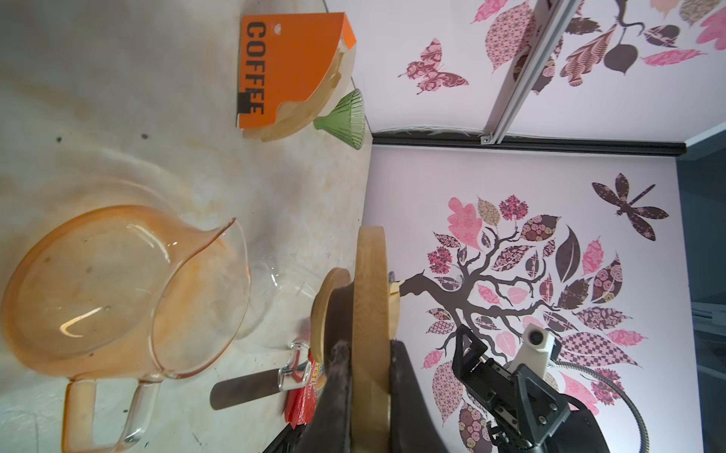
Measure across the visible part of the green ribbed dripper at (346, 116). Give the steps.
Physical size ~ 9.0 cm
Endpoints: (336, 136), (360, 90)
Apparent size = sqrt((360 - 336)**2 + (136 - 90)**2) = 52 px
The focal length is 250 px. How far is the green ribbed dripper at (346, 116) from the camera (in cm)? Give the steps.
Depth = focal length * physical size / apparent size = 250 * 9.0 / 52 = 43.3 cm
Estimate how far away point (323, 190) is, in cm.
52.3
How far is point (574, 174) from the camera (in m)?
0.81
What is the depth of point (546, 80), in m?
0.61
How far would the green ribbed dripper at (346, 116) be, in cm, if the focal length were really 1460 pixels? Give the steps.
Depth = focal length * physical size / apparent size = 1460 * 9.0 / 52 = 252.7 cm
